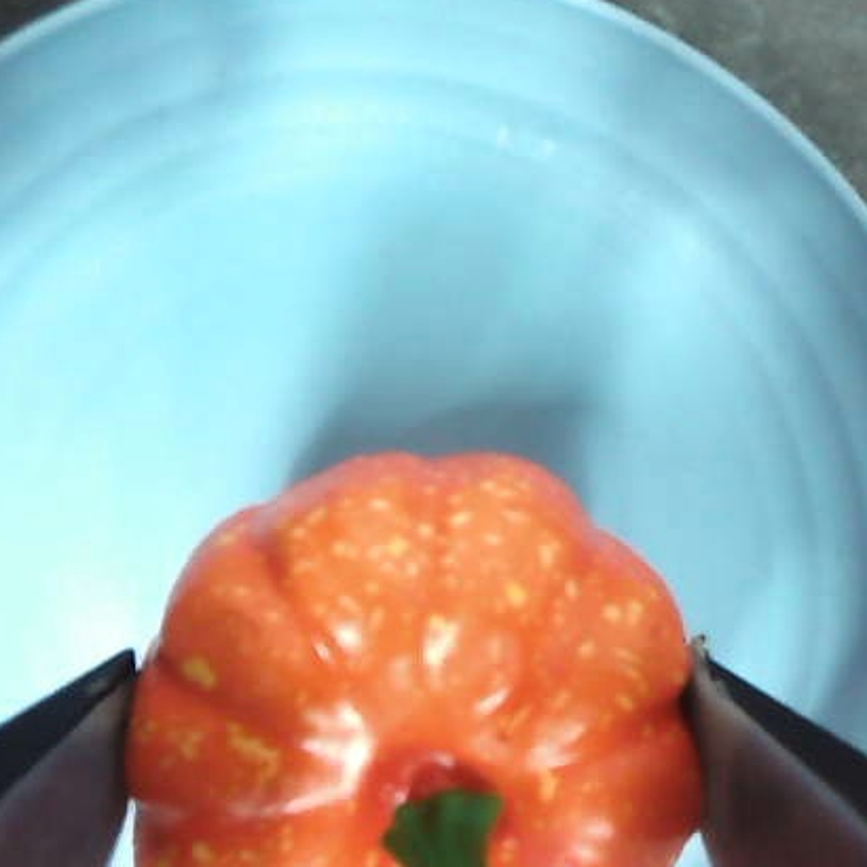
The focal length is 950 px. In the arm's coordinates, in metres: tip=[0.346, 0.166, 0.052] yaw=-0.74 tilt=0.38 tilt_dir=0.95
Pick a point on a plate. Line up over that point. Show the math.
Plate: at (210, 242)
Spot straight below the gripper: (411, 675)
Error right in the picture ≈ -0.039 m
Error up in the picture ≈ 0.070 m
Picture right, in the arm's axes = (cos(yaw), sin(yaw)) = (cos(-0.74), sin(-0.74)) = (0.738, -0.674)
Picture up, in the arm's axes = (-sin(yaw), cos(yaw)) = (0.674, 0.738)
Move = error right × picture right + error up × picture up = -0.039 × (0.738, -0.674) + 0.070 × (0.674, 0.738) = (0.018, 0.078) m
Target = tip + move = (0.346, 0.166) + (0.018, 0.078) = (0.364, 0.244) m
Length of the move = √(0.018² + 0.078²) = 0.080 m
Lined up to begin with (within 0.02 m)? 0.080 ≥ 0.02, so no
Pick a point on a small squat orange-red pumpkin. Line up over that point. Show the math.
Small squat orange-red pumpkin: at (411, 626)
Spot straight below the gripper: (411, 675)
Error right in the picture ≈ 0.001 m
Error up in the picture ≈ 0.011 m
Picture right, in the arm's axes = (cos(yaw), sin(yaw)) = (cos(-0.74), sin(-0.74)) = (0.738, -0.674)
Picture up, in the arm's axes = (-sin(yaw), cos(yaw)) = (0.674, 0.738)
Move = error right × picture right + error up × picture up = 0.001 × (0.738, -0.674) + 0.011 × (0.674, 0.738) = (0.008, 0.007) m
Target = tip + move = (0.346, 0.166) + (0.008, 0.007) = (0.354, 0.173) m
Length of the move = √(0.008² + 0.007²) = 0.011 m
Lined up to begin with (within 0.02 m)? 0.011 < 0.02, so yes
